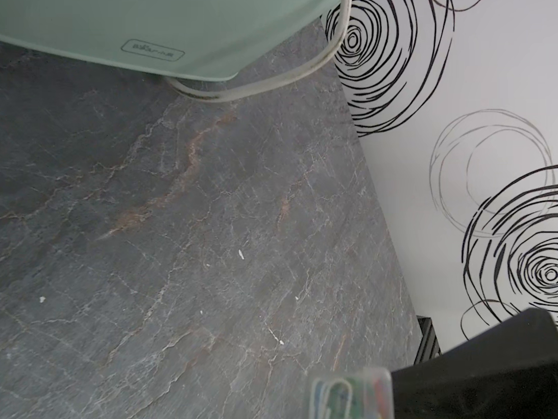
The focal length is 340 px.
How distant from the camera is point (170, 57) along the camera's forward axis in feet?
0.863

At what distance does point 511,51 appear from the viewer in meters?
0.469

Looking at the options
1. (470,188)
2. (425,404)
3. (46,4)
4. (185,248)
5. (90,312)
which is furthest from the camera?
(470,188)

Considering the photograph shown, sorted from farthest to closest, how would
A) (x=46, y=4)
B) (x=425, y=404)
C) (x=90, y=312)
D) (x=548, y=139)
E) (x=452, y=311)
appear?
1. (x=452, y=311)
2. (x=548, y=139)
3. (x=90, y=312)
4. (x=46, y=4)
5. (x=425, y=404)

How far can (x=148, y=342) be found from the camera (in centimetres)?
24.1

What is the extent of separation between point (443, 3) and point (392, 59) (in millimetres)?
102

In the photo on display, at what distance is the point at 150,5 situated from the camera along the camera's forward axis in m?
0.211

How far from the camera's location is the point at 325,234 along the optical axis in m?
0.428

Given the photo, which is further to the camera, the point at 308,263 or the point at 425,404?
the point at 308,263

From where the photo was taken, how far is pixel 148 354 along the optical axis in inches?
9.36

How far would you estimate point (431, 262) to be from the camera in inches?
24.01

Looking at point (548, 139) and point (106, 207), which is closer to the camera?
point (106, 207)

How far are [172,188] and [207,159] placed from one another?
0.045 meters

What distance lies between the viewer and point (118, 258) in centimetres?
24.2

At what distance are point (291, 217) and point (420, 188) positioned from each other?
319 mm

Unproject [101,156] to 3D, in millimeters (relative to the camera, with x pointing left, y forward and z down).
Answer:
(110, 253, -30)

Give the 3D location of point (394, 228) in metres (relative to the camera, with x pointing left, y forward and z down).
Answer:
(-0.226, 0.634, 0.036)

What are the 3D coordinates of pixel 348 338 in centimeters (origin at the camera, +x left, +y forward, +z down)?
(-8.9, 41.1, 15.3)

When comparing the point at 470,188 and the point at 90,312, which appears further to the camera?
the point at 470,188

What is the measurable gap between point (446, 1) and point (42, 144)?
1.768 feet

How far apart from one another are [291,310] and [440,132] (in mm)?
396

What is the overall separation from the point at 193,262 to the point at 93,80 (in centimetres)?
13.0

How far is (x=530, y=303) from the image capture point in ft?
1.728
